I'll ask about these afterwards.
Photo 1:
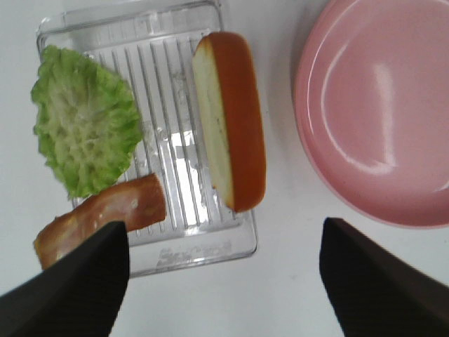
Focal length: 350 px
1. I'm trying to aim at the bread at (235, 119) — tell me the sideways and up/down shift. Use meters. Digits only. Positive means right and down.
(0.007, -0.029)
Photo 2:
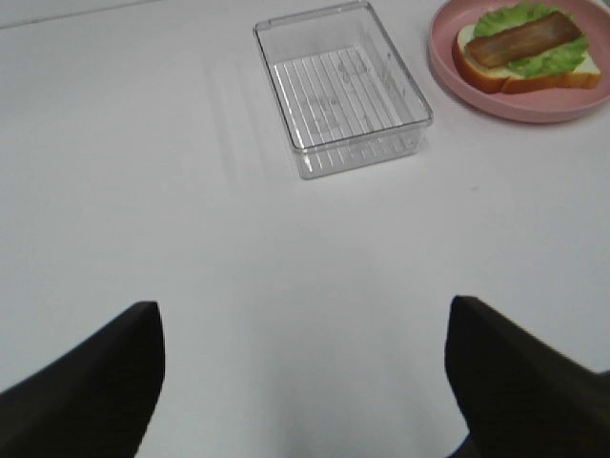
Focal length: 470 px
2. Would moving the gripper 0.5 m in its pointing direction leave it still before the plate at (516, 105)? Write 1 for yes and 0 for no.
0
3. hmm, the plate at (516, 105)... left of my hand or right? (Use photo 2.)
right
